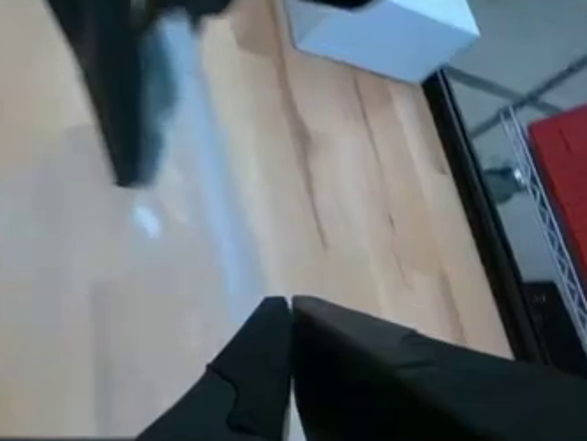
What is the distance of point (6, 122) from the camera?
31.6cm

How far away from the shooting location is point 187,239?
35.6 cm

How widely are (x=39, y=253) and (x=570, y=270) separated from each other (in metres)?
1.28

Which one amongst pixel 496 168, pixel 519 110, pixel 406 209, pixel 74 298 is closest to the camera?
pixel 74 298

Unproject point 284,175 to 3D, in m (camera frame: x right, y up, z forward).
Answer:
(-0.008, 0.034, 0.431)

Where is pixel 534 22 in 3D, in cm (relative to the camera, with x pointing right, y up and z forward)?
(122.6, 101.8, 306.1)

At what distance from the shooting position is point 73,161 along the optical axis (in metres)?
0.33

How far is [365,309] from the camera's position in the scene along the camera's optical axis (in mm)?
421

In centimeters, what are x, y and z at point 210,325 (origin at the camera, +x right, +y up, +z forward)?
(-5.0, -6.3, 34.0)

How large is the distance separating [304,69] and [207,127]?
0.446ft

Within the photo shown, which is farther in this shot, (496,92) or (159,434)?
(496,92)

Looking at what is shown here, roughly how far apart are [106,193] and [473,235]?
1.135 feet

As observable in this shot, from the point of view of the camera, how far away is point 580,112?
1.42 metres

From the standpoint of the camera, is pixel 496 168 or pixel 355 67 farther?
pixel 496 168

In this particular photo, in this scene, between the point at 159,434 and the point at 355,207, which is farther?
the point at 355,207

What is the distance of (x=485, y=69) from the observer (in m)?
2.51

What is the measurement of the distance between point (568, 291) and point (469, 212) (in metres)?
0.89

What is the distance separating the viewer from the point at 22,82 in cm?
33.3

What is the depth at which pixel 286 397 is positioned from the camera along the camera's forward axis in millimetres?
68

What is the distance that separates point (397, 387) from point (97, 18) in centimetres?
11.5

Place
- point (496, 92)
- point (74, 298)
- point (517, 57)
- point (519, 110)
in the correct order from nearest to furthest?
point (74, 298)
point (519, 110)
point (496, 92)
point (517, 57)

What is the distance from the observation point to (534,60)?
282.4 cm

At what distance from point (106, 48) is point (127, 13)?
10 millimetres
